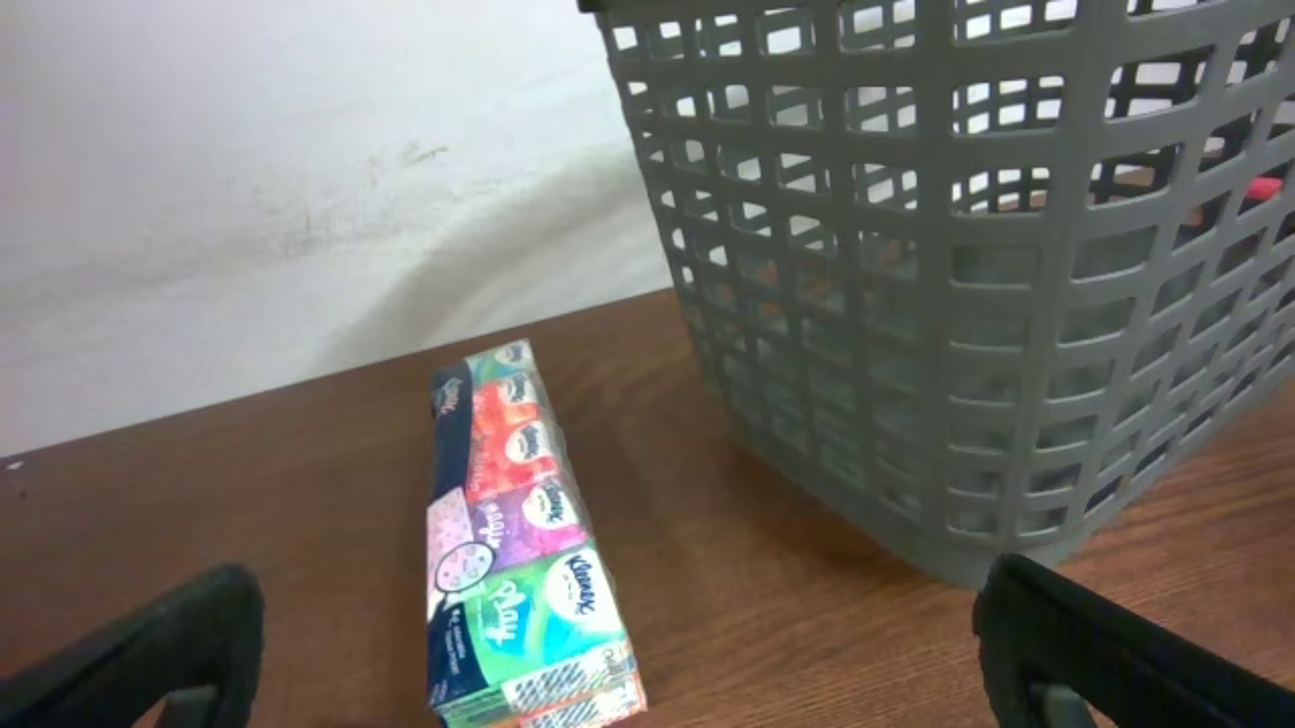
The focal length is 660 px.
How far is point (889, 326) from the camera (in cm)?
22.9
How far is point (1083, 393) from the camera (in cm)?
21.4
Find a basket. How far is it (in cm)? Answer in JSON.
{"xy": [992, 243], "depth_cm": 18.0}
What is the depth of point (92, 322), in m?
0.542
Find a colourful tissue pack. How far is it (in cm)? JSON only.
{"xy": [533, 666], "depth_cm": 23.6}
